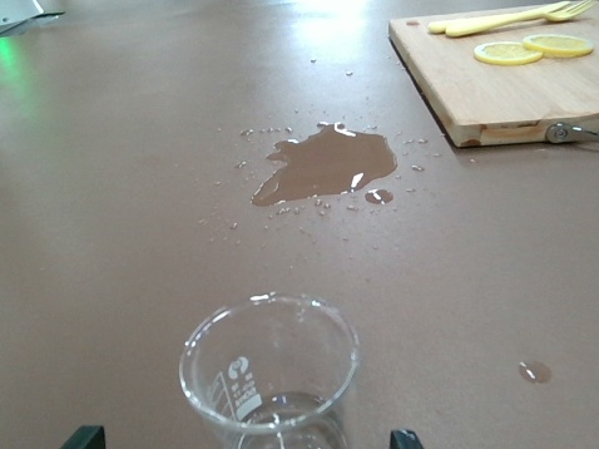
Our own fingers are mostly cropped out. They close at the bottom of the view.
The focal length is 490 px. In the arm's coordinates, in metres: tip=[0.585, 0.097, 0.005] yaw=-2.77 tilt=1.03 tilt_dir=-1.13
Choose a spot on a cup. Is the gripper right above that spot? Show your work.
Cup: pixel (271, 404)
Spot straight below the gripper: (252, 439)
Error right in the picture ≈ 0.005 m
Error up in the picture ≈ 0.021 m
Picture right, in the arm's axes = (cos(yaw), sin(yaw)) = (cos(-2.77), sin(-2.77)) = (-0.932, -0.363)
Picture up, in the arm's axes = (-sin(yaw), cos(yaw)) = (0.363, -0.932)
Move = error right × picture right + error up × picture up = 0.005 × (-0.932, -0.363) + 0.021 × (0.363, -0.932) = (0.003, -0.021) m
Target = tip + move = (0.585, 0.097) + (0.003, -0.021) = (0.588, 0.076) m
Distance to move = √(0.003² + (-0.021)²) = 0.021 m
Lined up (within 0.02 m)? 0.021 ≥ 0.02, so no
